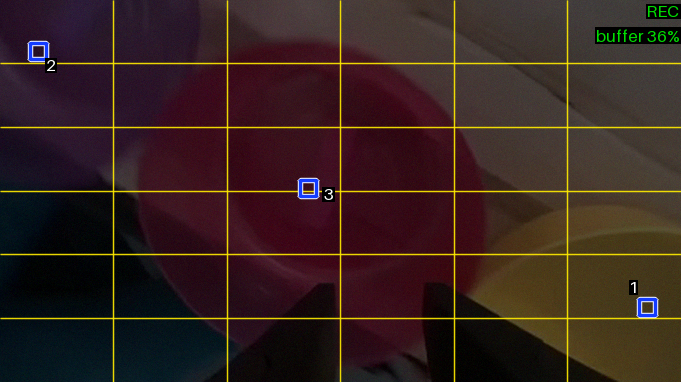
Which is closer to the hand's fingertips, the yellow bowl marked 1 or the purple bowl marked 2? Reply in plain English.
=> Of the yellow bowl marked 1 and the purple bowl marked 2, the one closer to the gripper's fingertips is the yellow bowl.
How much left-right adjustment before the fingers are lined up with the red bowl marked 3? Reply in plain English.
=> Compared with the fingertips, the red bowl marked 3 sits off to the side by 2.5 centimeters left.
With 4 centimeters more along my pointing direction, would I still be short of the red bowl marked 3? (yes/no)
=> yes
